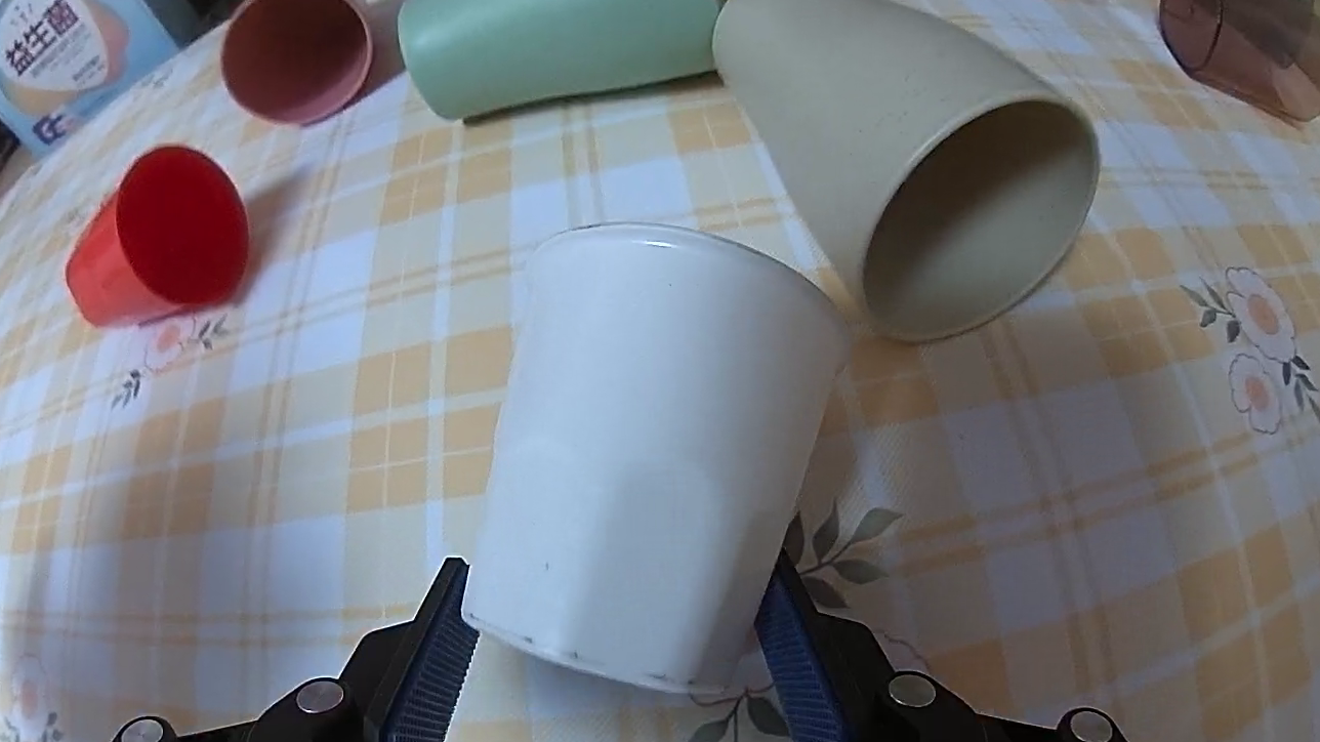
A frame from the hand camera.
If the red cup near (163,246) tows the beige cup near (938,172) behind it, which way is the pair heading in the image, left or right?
left
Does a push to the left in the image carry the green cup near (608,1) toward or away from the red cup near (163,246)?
toward
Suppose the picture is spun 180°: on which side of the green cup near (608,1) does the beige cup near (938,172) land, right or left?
left
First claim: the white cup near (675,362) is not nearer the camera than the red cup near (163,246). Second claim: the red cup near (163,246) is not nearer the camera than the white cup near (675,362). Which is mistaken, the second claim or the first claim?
the first claim
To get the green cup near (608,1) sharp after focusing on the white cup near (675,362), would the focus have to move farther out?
yes
